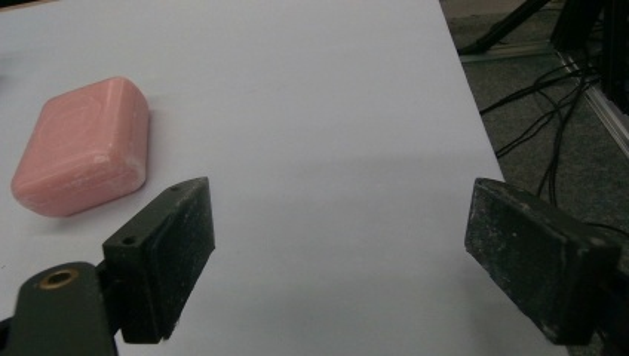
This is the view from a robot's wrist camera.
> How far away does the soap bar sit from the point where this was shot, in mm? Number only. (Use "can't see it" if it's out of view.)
150
